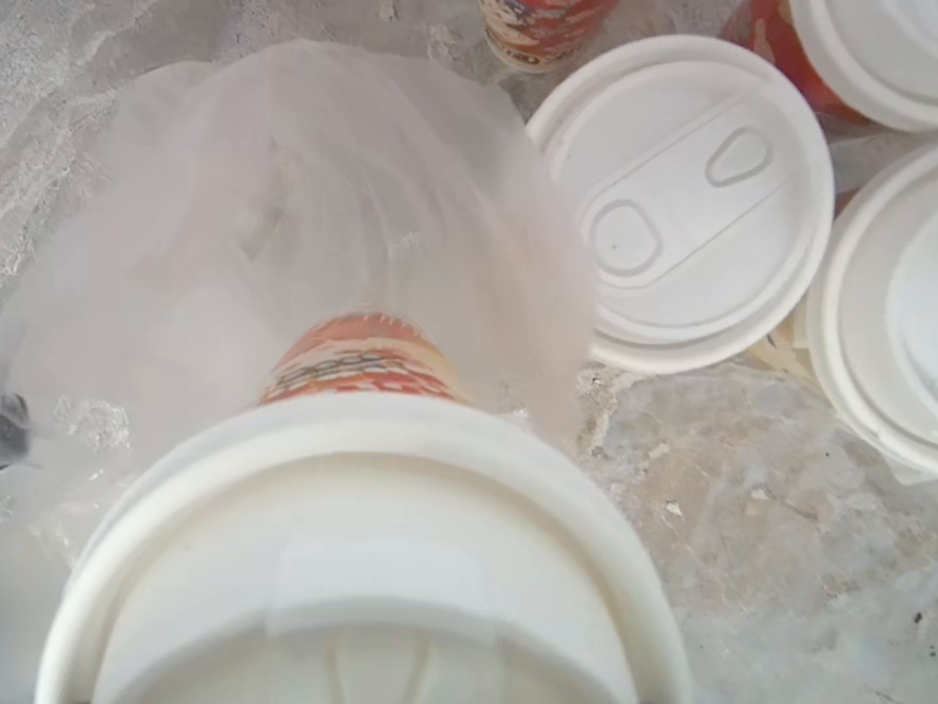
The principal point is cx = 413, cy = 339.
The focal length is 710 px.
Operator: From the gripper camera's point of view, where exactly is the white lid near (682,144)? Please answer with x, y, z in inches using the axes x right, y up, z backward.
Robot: (3.3, 2.0, -7.6)
